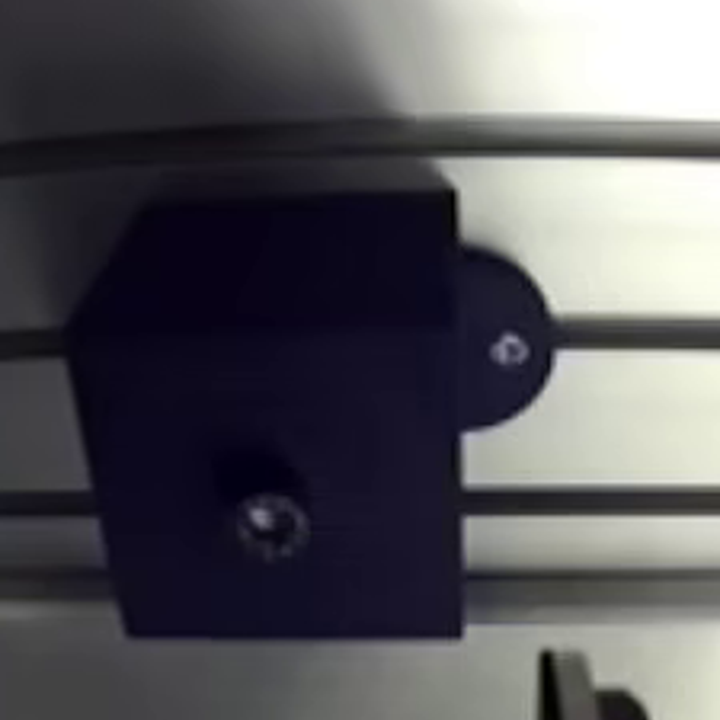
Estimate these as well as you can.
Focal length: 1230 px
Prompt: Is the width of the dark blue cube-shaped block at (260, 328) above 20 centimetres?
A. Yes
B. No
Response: B

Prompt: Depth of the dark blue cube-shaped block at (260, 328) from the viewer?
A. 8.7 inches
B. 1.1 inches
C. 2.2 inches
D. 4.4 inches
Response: A

